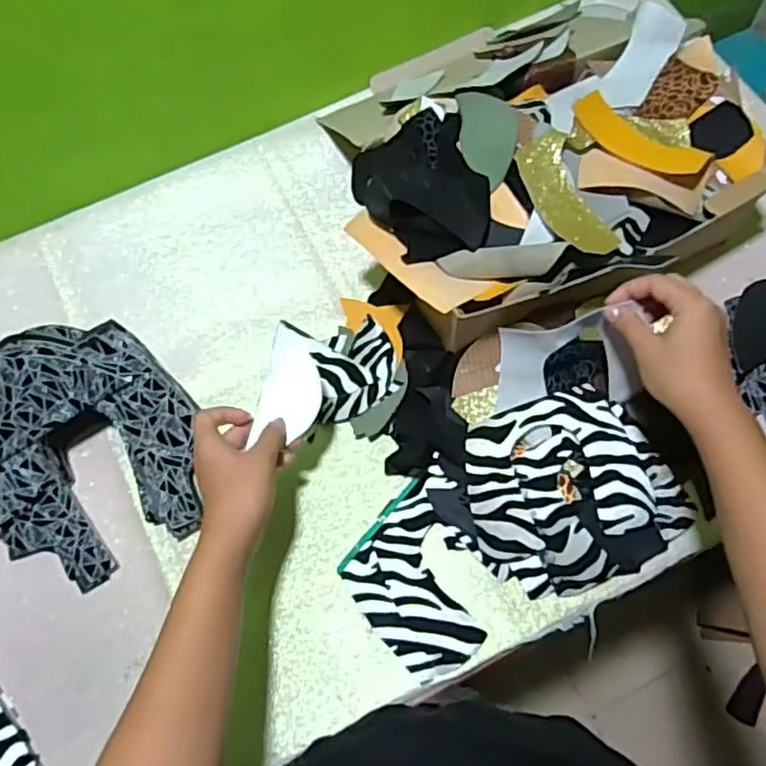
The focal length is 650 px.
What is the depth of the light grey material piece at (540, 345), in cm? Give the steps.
Edges: (498, 365), (632, 355)
Physical size ≈ 11.2 cm
Apparent size = √((632 − 498)² + (365 − 355)²) = 134 px
Depth = focal length × physical size / apparent size = 650 × 11.2 / 134 = 54.3 cm
